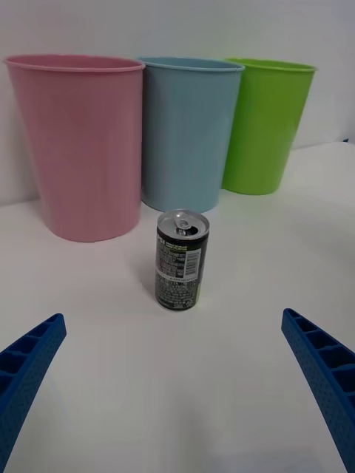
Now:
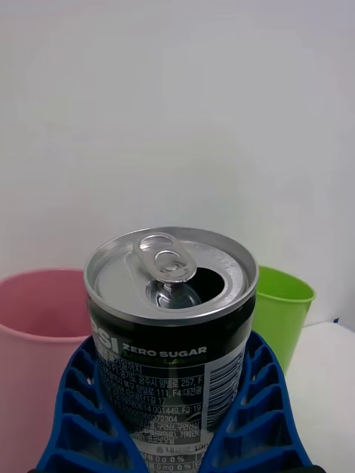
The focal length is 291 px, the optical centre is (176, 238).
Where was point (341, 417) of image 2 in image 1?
[336, 193]
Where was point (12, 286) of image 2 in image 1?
[25, 61]
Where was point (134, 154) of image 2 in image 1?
out of view
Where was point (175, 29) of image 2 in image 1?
out of view
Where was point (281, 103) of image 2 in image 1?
out of view
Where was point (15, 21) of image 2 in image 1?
out of view
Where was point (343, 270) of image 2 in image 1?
out of view
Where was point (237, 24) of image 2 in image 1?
out of view
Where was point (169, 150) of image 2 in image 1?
out of view
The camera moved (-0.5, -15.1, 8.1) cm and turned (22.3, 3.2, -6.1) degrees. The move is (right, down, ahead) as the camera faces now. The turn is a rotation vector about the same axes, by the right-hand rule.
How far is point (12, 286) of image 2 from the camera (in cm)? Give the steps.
In image 1: (25, 61)
Lens distortion: small
Corrected for the turn = (25, 61) rotated by (-22.3, -3.2, 6.1) degrees = (40, 176)
Parallax in y = 176 - 286 = -110 px
Pixels from centre = 176 - 238 = -62 px
Depth = (focal length * move down - pixels from centre * move ahead) / parallax = (291 * (-15.1) - (-62) * 8.1) / (-110) = (-4394.1 - (-502.2)) / (-110) = -3891.9 / (-110) = 35.4 cm
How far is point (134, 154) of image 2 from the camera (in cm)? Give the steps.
In image 1: out of view, so can't triangulate
Depth: about 41.5 cm
